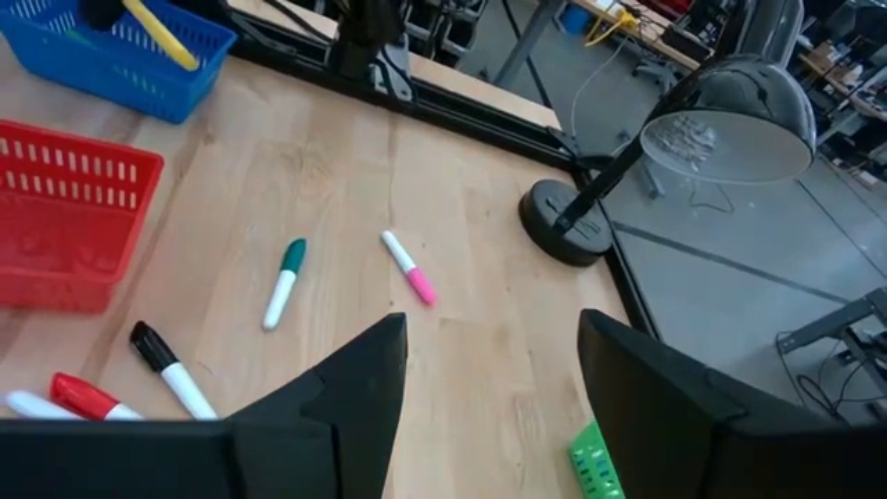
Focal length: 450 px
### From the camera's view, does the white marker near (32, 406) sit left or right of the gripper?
Left.

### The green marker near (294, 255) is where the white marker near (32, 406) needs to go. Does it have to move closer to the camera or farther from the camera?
Farther.

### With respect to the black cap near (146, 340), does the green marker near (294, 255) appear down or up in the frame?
Up.

